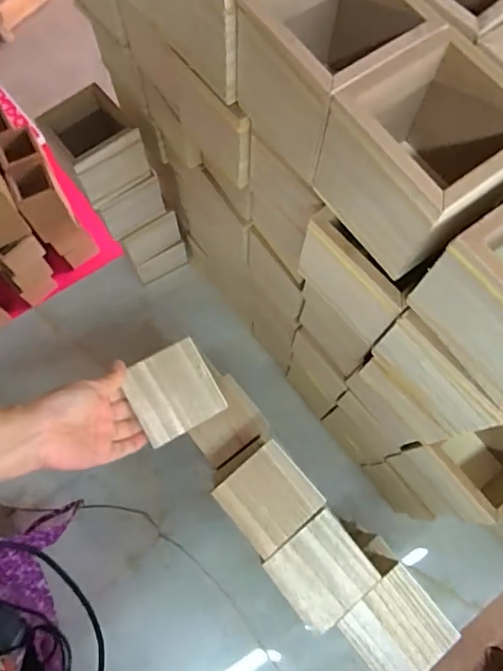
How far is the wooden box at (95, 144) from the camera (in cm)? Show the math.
Edges: (66, 98), (129, 188)
True span ≈ 13.9 cm
Apparent span = √((129 - 66)² + (188 - 98)²) = 110 px
Focal length ≈ 510 px
Depth = focal length × true span / apparent span = 510 × 13.9 / 110 = 64.4 cm
